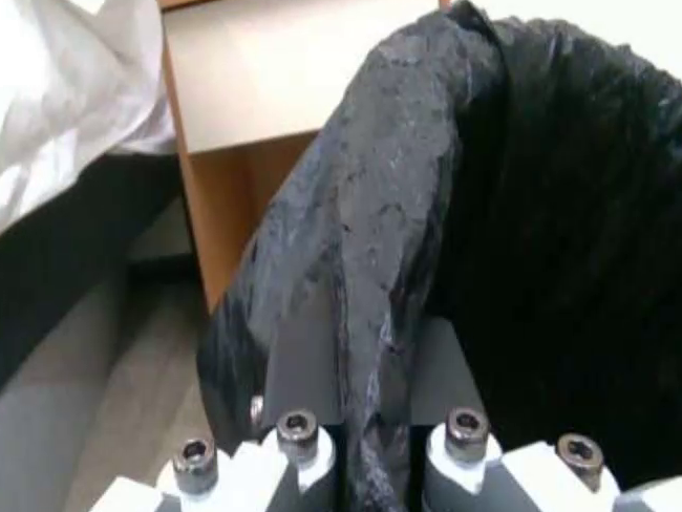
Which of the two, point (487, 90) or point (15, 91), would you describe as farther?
point (15, 91)

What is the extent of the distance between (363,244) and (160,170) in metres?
0.814

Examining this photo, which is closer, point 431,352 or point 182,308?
point 431,352

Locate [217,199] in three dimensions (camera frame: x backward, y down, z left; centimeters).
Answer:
(-86.2, -7.0, 20.8)

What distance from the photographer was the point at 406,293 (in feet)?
0.349

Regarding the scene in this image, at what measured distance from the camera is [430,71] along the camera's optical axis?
0.440ft

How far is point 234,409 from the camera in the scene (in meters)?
0.174

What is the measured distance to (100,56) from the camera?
1.872ft

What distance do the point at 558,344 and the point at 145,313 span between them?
97.9 cm

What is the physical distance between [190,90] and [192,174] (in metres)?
0.092

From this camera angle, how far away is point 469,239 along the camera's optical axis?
0.178 meters

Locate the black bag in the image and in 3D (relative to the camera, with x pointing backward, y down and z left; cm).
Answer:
(374, 360), at (-9.8, 1.5, -0.6)

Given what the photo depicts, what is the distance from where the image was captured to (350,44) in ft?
2.281

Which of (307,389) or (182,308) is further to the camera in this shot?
(182,308)

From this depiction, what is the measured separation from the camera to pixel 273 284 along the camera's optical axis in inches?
5.80

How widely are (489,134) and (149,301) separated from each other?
1.050 metres

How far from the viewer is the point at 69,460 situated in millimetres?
668

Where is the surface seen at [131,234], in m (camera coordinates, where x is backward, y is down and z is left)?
(-0.774, -0.024, 0.322)
